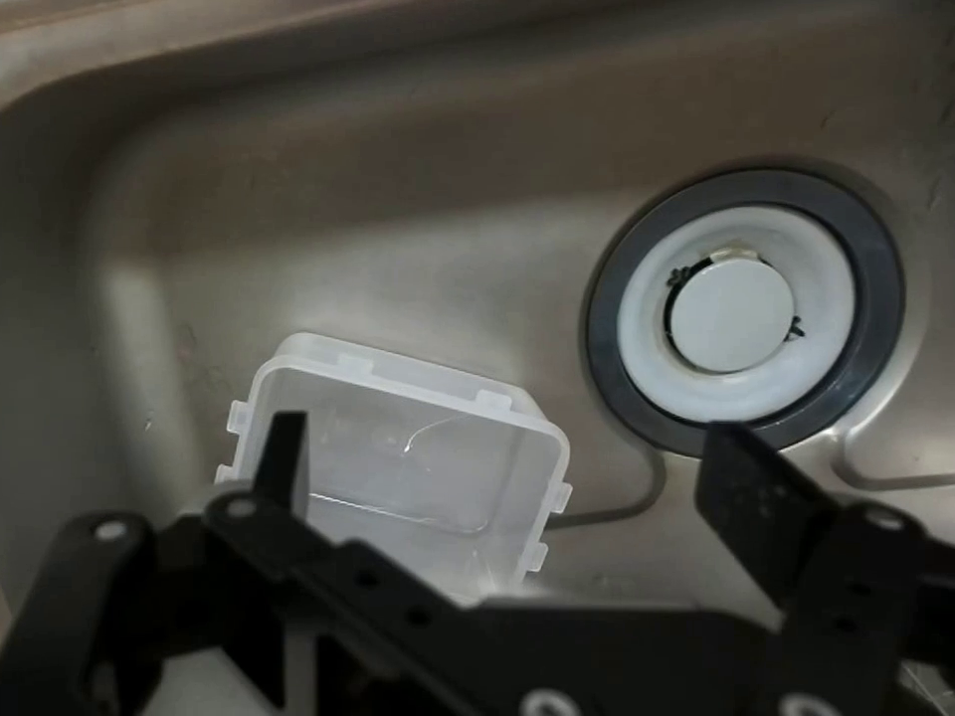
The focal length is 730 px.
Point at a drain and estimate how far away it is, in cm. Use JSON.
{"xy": [732, 314], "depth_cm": 46.4}
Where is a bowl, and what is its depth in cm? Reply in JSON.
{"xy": [418, 447], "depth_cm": 47.5}
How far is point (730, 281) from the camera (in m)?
0.457
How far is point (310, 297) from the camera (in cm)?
44.1
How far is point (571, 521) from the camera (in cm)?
49.5
